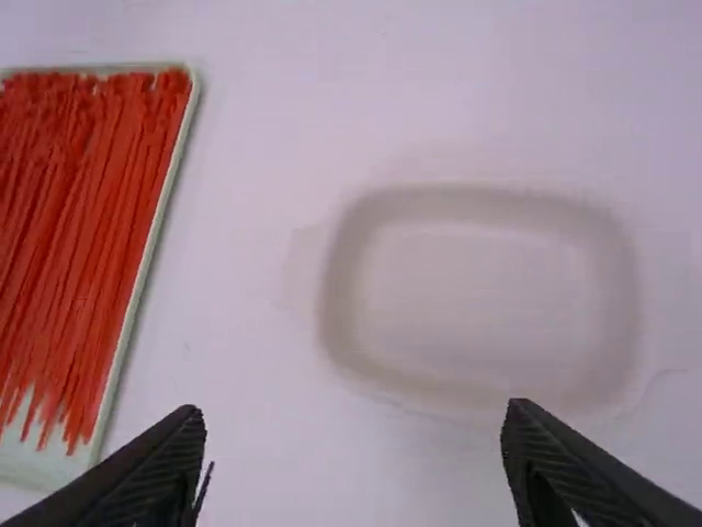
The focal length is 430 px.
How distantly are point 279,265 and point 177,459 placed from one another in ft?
0.84

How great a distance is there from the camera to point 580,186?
0.30m

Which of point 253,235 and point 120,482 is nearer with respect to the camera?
point 120,482

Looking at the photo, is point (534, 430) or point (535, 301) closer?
point (534, 430)

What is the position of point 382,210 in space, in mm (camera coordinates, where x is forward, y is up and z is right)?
(304, 41, 21)

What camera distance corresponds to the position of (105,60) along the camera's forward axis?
0.44 meters

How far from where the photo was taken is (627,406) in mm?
223

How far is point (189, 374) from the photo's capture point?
1.063 ft

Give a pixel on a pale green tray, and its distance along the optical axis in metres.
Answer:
(61, 466), 0.323 metres

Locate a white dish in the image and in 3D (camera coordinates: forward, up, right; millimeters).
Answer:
[477,298], at (290, -20, 84)

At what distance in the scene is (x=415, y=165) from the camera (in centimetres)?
33.0

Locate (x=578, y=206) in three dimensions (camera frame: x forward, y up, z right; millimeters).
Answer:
(260, 37, 137)

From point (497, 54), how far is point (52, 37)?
1.542 ft

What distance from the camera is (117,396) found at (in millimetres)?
332

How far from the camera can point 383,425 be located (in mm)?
284

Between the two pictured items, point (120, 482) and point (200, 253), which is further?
point (200, 253)

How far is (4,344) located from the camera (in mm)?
365

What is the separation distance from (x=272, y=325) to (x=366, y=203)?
114 millimetres

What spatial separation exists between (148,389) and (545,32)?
416 mm
